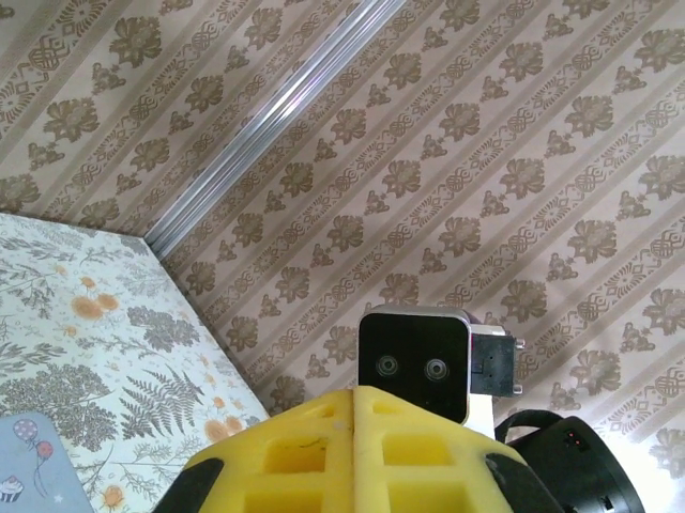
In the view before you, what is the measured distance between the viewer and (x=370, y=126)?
0.745 metres

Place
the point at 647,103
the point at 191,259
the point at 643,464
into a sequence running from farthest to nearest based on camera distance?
the point at 191,259 > the point at 647,103 > the point at 643,464

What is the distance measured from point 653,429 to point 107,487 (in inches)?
27.10

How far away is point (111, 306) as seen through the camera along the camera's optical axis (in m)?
0.584

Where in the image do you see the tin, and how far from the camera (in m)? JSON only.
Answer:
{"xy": [31, 470], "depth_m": 0.281}

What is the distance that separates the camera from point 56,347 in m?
0.463

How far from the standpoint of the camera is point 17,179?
0.552 m

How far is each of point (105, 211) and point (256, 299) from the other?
29.7 centimetres

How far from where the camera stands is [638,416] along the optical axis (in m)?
0.589

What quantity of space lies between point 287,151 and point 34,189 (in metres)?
0.402

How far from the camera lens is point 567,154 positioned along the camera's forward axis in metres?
0.648

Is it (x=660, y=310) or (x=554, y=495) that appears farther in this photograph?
(x=660, y=310)

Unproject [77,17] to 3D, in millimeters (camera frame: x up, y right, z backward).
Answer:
(267, -299, -459)

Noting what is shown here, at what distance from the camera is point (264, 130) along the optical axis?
785 millimetres

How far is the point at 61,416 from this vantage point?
0.408 metres

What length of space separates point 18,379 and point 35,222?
28.1 centimetres

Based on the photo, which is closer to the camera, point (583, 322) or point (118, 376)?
point (118, 376)

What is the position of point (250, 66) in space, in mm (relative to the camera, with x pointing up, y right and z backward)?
(312, -156, -678)
